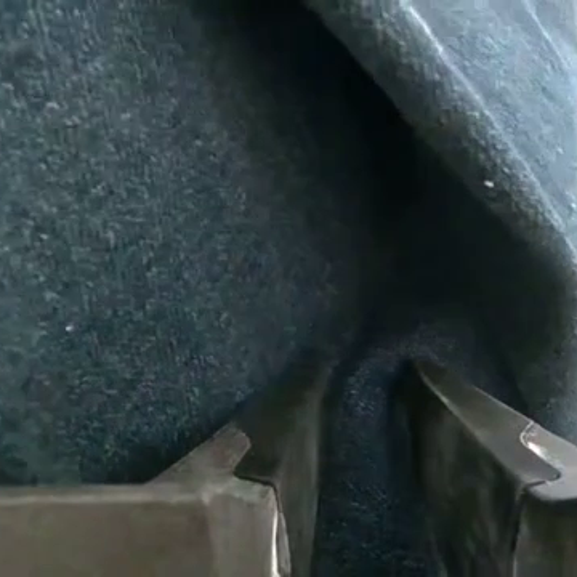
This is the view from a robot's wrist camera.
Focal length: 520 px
fingertip centering move for the cloth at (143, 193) (inches): left 1.5, up 1.6
